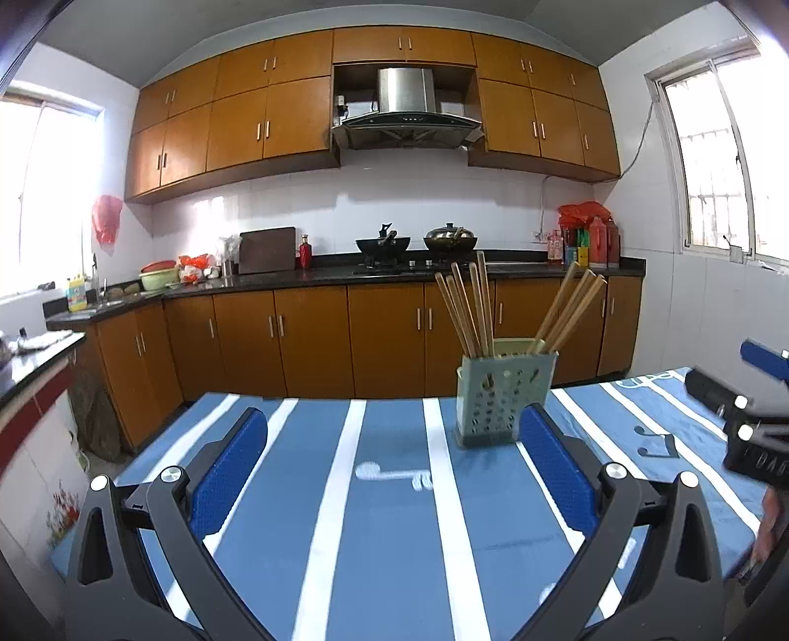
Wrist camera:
Quick question, how long is the pot at 450,239 (cm)? Reply in plain English. Answer: Best guess, 30.1 cm.
Can you tell how far the green perforated utensil holder at 494,388 is from the camera (cm)? Reply in plain English. Answer: The camera is 37.6 cm from the green perforated utensil holder at 494,388.
Would you say the pot at 450,239 or the blue-and-white striped cloth at 363,526 is farther from the camera? Reply in plain English. Answer: That's the pot.
Report the depth value at the wooden chopstick at 448,301. Give it in cm. Reply in plain English. Answer: Its depth is about 33.2 cm.
